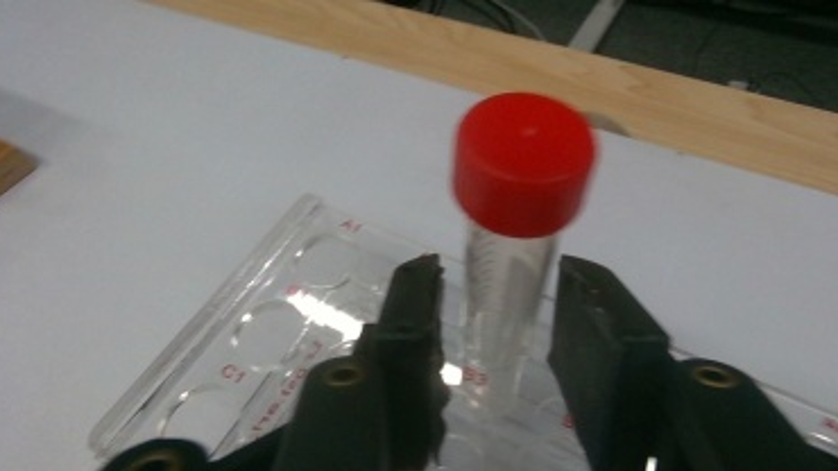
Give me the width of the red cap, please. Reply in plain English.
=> The red cap: about 1.9 cm.
